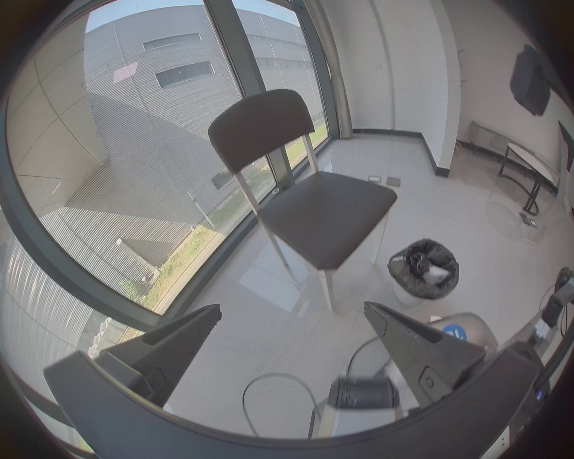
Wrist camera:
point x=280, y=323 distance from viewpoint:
0.67 metres
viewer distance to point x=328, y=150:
1.88 metres
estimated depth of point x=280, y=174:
1.33 metres
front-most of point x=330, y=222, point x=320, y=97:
Point x=330, y=222
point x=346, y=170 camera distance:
1.43 metres
